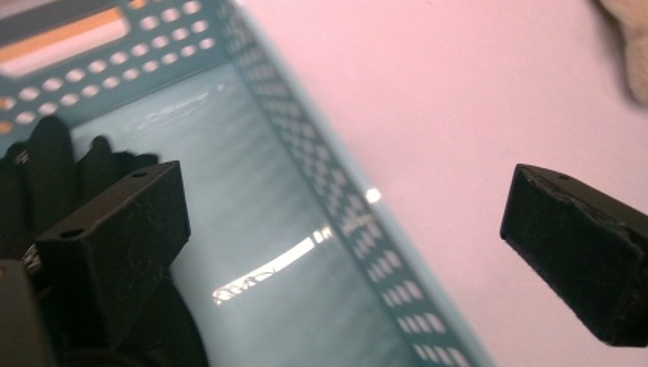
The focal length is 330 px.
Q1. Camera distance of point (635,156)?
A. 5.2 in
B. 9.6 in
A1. B

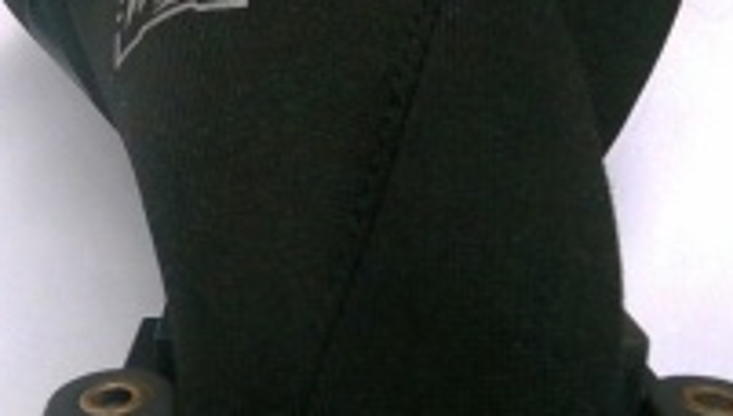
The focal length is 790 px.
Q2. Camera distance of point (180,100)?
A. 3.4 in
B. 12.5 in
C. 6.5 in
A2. A

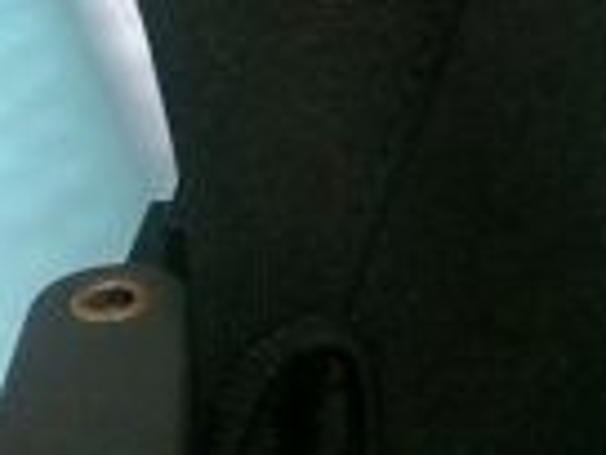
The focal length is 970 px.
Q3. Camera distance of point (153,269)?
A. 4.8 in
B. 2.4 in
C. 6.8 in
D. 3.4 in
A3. D

